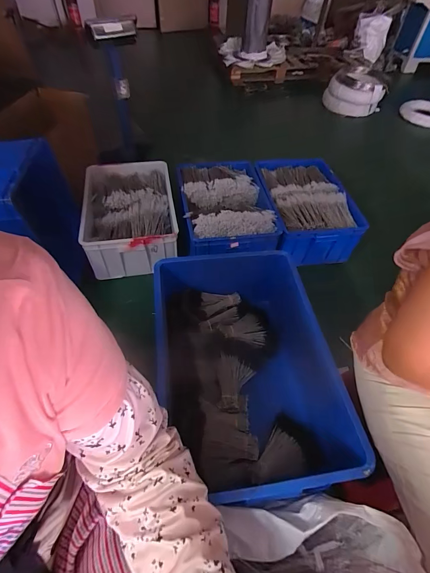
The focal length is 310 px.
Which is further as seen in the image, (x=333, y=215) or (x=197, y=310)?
(x=333, y=215)

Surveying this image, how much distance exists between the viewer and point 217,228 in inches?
52.21

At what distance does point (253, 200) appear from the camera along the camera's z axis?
154.1cm

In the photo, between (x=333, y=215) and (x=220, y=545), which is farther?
(x=333, y=215)

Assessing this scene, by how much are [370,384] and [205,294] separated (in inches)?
20.62

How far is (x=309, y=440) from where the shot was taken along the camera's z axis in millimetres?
778

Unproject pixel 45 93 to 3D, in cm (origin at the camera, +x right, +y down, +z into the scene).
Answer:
(-88.3, -100.3, 159.4)

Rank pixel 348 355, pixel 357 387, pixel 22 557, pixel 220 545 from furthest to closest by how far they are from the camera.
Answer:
pixel 348 355, pixel 357 387, pixel 22 557, pixel 220 545

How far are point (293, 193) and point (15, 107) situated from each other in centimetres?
149.6

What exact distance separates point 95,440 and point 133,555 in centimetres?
11.4

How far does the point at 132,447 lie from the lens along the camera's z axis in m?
0.30

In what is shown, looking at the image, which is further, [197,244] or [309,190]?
[309,190]

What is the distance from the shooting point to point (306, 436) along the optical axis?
2.585 ft

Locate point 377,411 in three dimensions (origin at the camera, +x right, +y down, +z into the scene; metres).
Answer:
(0.329, 0.255, 0.622)

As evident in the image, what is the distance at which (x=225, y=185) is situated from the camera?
150.1 cm

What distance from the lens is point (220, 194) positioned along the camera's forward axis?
1523 mm

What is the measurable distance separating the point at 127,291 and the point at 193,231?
41.2cm

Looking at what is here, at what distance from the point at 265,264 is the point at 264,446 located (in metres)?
0.52

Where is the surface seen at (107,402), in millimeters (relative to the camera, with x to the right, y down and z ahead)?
(-94, 101, 268)

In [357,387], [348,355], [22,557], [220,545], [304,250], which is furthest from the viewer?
[304,250]

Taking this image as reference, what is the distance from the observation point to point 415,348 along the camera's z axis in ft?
1.59

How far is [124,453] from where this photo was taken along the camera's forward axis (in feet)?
0.96

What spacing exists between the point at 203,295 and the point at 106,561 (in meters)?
0.67
